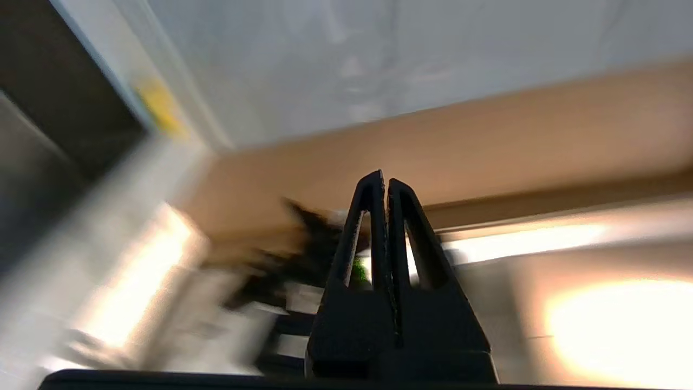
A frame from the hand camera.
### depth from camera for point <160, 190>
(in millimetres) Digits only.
651

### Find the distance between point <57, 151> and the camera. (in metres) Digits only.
0.66

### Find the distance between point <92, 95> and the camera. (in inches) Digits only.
23

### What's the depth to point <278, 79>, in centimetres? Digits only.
69

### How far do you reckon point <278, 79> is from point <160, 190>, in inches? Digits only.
12

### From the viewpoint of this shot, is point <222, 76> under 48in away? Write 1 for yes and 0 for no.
1

